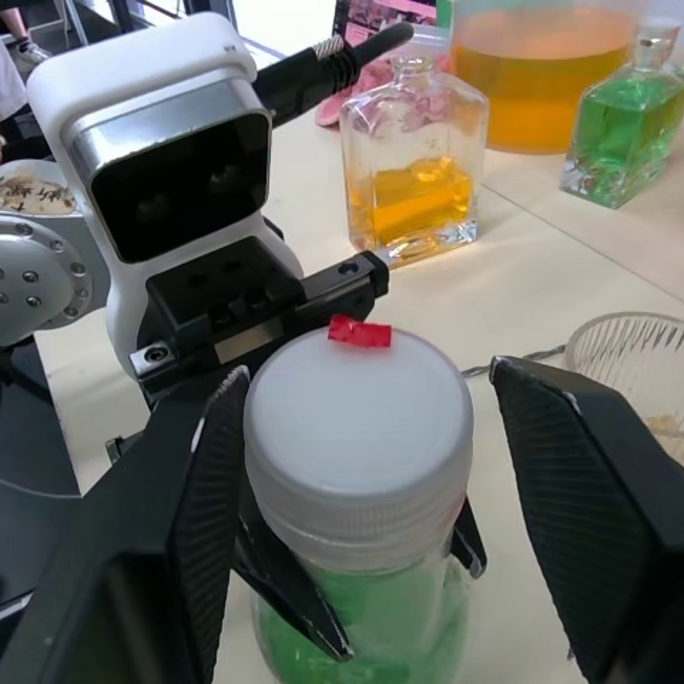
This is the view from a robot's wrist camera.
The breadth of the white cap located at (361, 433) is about 39 mm.
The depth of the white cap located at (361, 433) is 96 mm.
